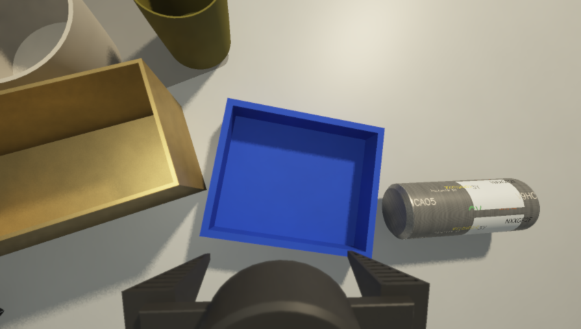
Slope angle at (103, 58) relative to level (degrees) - 85 degrees
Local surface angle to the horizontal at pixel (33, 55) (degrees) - 0 degrees
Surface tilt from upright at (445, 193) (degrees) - 56 degrees
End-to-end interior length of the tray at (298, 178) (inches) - 5.5 inches
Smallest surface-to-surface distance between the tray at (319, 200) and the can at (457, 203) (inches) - 0.6 inches
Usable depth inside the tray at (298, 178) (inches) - 1.2 inches
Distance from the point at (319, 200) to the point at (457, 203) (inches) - 4.9 inches
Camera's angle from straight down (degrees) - 10 degrees
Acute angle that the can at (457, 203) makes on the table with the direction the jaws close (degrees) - 2 degrees
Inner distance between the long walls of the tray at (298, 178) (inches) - 4.4 inches
